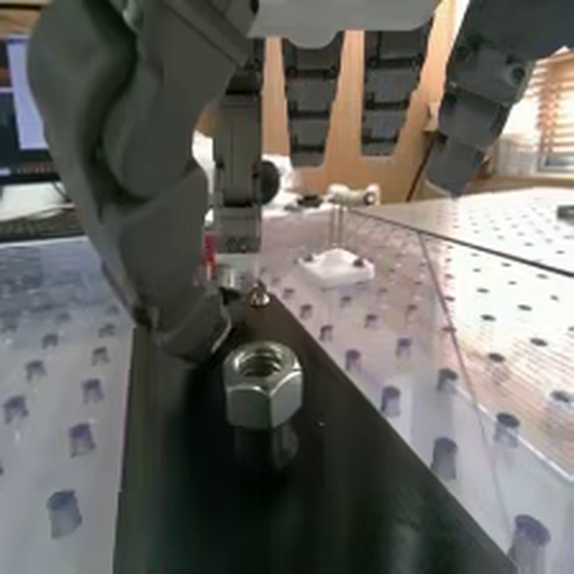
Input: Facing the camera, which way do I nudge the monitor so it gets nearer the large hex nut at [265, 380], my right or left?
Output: left
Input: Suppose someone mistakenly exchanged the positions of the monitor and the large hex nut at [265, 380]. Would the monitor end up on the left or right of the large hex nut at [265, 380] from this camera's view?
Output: right
